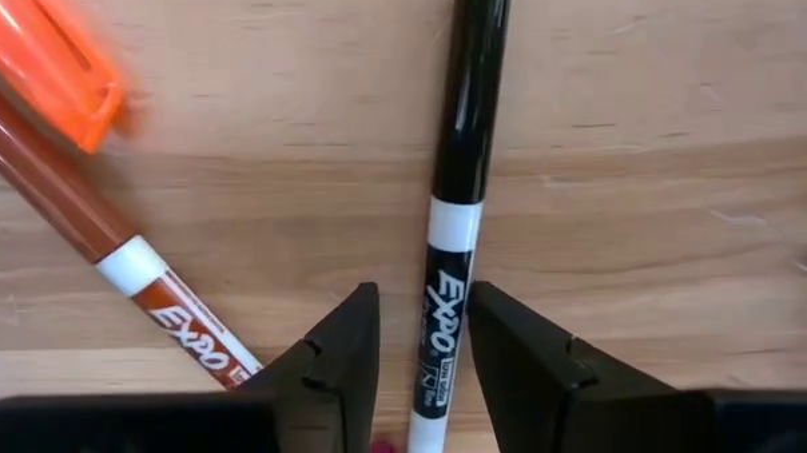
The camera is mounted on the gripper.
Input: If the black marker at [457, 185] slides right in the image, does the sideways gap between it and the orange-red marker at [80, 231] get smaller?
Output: no
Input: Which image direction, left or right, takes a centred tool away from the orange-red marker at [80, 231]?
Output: right
